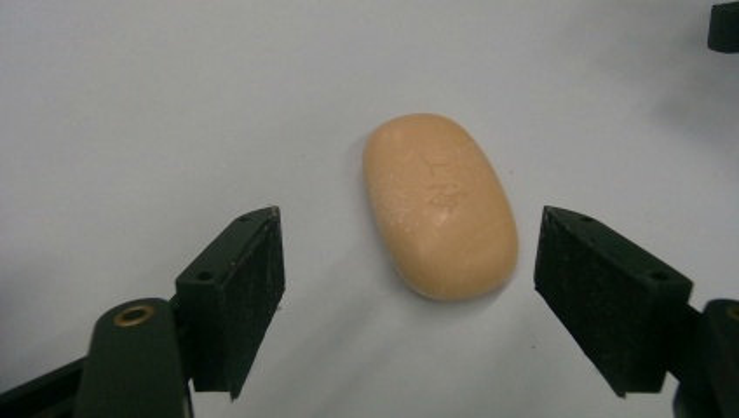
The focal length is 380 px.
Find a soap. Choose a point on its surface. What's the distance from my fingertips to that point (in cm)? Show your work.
Where the fingertips would meet: at (401, 234), depth ≈ 11.4 cm
Soap: at (438, 204), depth ≈ 15.4 cm
Forward = object depth − fingertip depth = 15.4 − 11.4 = 4.0 cm
Right of the fingertips ≈ 1.8 cm
Down from the fingertips ≈ -0.9 cm
Total distance = √(forward² + right² + down²) = √(4.0² + 1.8² + (-0.9)²) = 4.5 cm
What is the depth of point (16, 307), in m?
0.16
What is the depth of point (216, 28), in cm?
24.1
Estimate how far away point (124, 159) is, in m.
0.19
